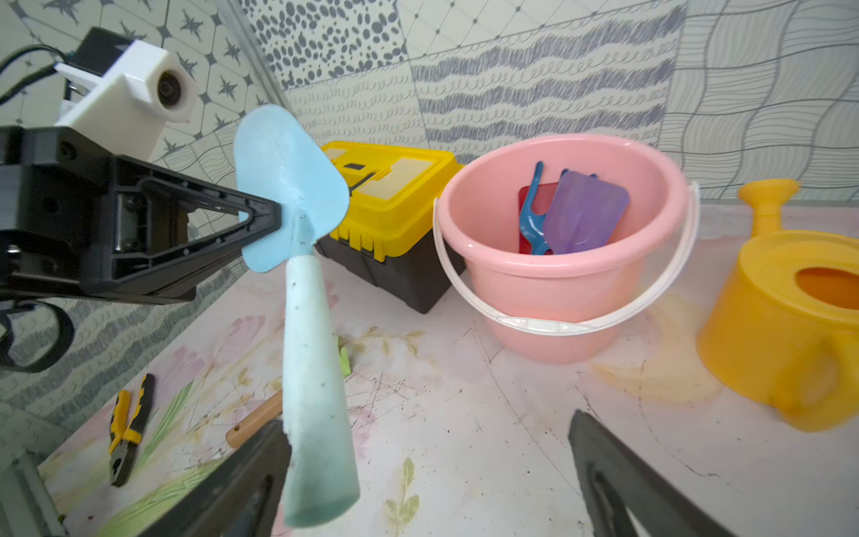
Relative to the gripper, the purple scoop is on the right.
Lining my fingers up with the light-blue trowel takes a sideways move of 3.2 inches to the left.
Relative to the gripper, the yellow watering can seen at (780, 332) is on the right.
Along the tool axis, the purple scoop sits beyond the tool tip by 10.4 inches.
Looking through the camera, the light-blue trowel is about 6.8 inches away.
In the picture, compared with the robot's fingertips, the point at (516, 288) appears higher.
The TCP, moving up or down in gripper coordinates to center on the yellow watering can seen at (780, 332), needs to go 2.4 inches down.
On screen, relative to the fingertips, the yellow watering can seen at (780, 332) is higher.
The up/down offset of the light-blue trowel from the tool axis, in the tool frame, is 2.2 inches up.
